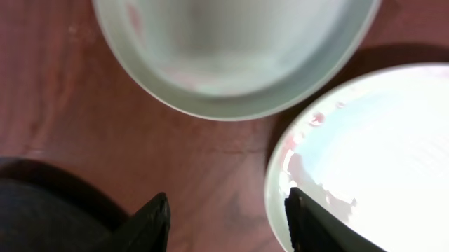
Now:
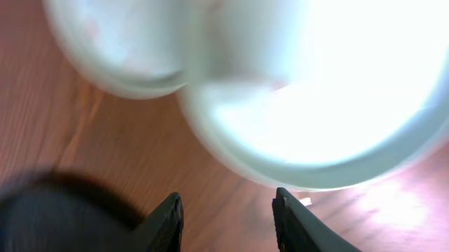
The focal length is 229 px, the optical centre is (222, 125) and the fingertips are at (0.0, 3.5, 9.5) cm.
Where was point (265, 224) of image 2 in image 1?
[247, 220]
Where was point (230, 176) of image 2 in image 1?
[211, 172]
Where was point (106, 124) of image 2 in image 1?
[78, 114]
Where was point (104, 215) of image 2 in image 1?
[77, 209]
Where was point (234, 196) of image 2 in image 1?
[216, 192]
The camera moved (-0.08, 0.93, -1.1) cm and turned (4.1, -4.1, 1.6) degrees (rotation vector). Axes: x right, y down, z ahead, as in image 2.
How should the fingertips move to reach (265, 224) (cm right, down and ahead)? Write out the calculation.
Same point in image 1: (247, 220)
Lens distortion: small
With the camera's turn undone = (247, 220) rotated by (-4.1, 4.1, -1.6) degrees = (268, 240)
Shift in y = 240 − 224 = 16 px
Pixels from centre = 240 − 125 = 115 px
Depth = (focal length × move down − pixels from centre × move ahead) / shift = (229 × 0.93 − 115 × (-1.1)) / 16 = (212.97 − (-126.5)) / 16 = 339.47 / 16 = 21.2 cm
Right of the camera = (x − centre x) × depth / focal length = (265 − 222) × 21.2 / 229 = 4.0 cm
Down from the camera = (y − centre y) × depth / focal length = (224 − 125) × 21.2 / 229 = 9.2 cm
From the fingertips = (right, down, depth) − fingertips = (4.0, 9.2, 21.2) − (0.0, 3.5, 9.5) = (4.0, 5.7, 11.7) cm
If I closed now, would that point be between the fingertips? no
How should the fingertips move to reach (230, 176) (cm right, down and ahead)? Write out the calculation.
Same point in image 1: (211, 172)
Lens distortion: small
With the camera's turn undone = (211, 172) rotated by (-4.1, 4.1, -1.6) degrees = (229, 189)
Shift in y = 189 − 176 = 13 px
Pixels from centre = 189 − 125 = 64 px
Depth = (focal length × move down − pixels from centre × move ahead) / shift = (229 × 0.93 − 64 × (-1.1)) / 13 = (212.97 − (-70.4)) / 13 = 283.37 / 13 = 21.8 cm
Right of the camera = (x − centre x) × depth / focal length = (230 − 222) × 21.8 / 229 = 0.8 cm
Down from the camera = (y − centre y) × depth / focal length = (176 − 125) × 21.8 / 229 = 4.9 cm
From the fingertips = (right, down, depth) − fingertips = (0.8, 4.9, 21.8) − (0.0, 3.5, 9.5) = (0.8, 1.4, 12.3) cm
If I closed now, would that point be between the fingertips? no
